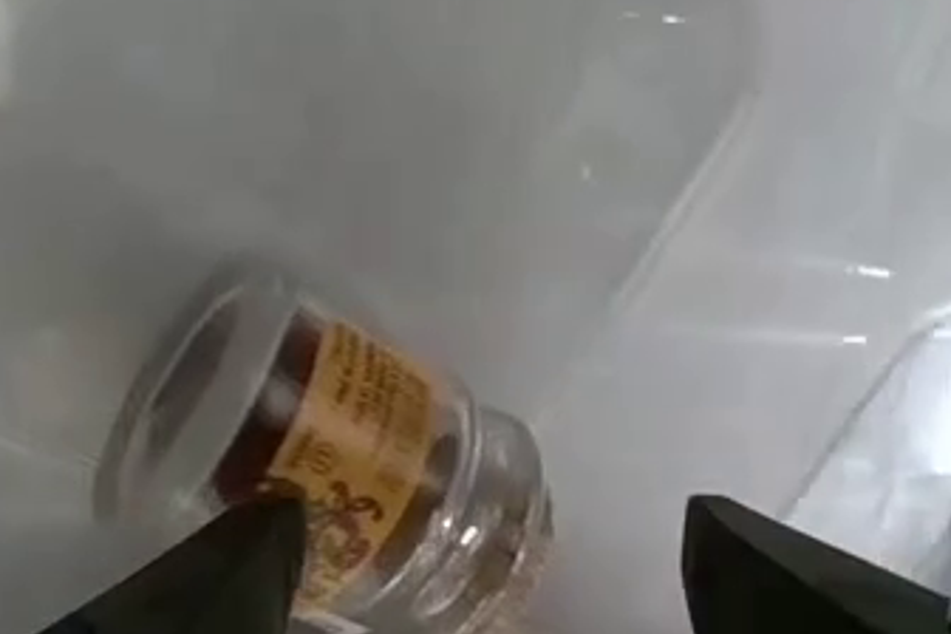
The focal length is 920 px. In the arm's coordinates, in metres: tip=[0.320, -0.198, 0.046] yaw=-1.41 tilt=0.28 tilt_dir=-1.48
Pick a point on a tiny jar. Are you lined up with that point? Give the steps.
Tiny jar: at (281, 403)
Going straight down, the gripper lands at: (459, 478)
Error right in the picture ≈ -0.023 m
Error up in the picture ≈ 0.014 m
Picture right, in the arm's axes = (cos(yaw), sin(yaw)) = (cos(-1.41), sin(-1.41)) = (0.160, -0.987)
Picture up, in the arm's axes = (-sin(yaw), cos(yaw)) = (0.987, 0.160)
Move = error right * picture right + error up * picture up = -0.023 * (0.160, -0.987) + 0.014 * (0.987, 0.160) = (0.010, 0.025) m
Target = tip + move = (0.320, -0.198) + (0.010, 0.025) = (0.330, -0.173) m
Distance to move = sqrt(0.010^2 + 0.025^2) = 0.027 m
Lined up (within 0.02 m)? 0.027 >= 0.02, so no
